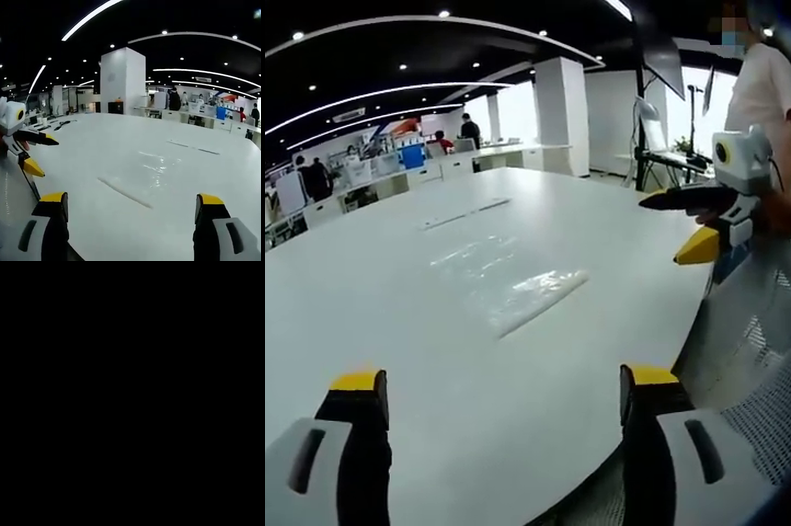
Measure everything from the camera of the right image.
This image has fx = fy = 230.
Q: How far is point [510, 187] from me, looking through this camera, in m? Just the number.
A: 0.93
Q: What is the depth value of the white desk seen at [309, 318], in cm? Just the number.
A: 27
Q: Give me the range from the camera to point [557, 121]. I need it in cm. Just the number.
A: 356
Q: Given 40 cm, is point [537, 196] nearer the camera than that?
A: no
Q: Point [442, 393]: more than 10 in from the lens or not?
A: no
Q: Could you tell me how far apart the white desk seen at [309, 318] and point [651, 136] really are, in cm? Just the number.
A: 131
